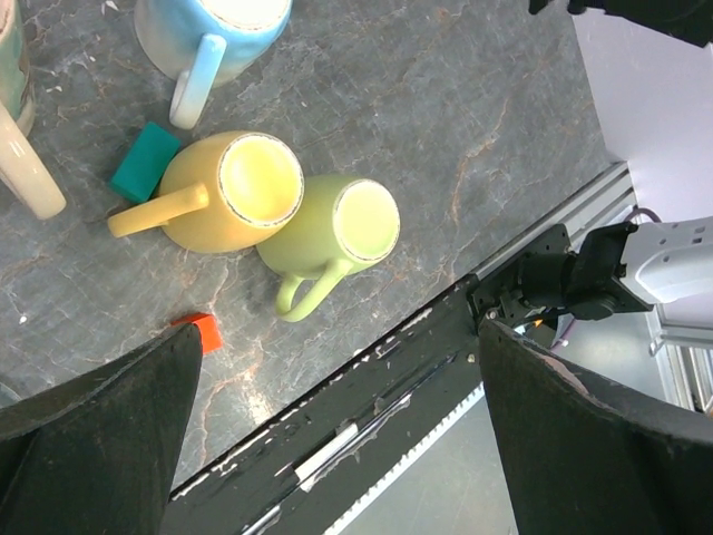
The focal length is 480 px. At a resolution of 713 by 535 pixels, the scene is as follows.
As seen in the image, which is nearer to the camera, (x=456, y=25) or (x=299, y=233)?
(x=299, y=233)

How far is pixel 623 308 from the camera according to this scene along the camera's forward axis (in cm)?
47.1

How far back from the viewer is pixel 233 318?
0.38m

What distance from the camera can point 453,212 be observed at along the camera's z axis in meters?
0.52

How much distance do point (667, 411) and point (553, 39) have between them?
67.6cm

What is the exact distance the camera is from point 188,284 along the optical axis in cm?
35.9

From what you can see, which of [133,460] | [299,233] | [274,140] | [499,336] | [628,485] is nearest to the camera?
[628,485]

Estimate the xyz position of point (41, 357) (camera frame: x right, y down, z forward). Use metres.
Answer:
(-0.204, 0.058, 0.303)

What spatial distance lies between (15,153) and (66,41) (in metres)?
0.13

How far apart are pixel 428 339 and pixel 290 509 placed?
0.681 feet

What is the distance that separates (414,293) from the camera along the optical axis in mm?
492

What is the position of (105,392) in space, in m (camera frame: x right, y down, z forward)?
(-0.047, 0.024, 0.089)

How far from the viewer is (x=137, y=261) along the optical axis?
0.34 m

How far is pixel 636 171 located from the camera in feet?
2.40

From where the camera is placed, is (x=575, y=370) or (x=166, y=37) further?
(x=166, y=37)

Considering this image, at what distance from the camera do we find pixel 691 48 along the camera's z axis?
0.60 m

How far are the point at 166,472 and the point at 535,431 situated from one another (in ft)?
0.29
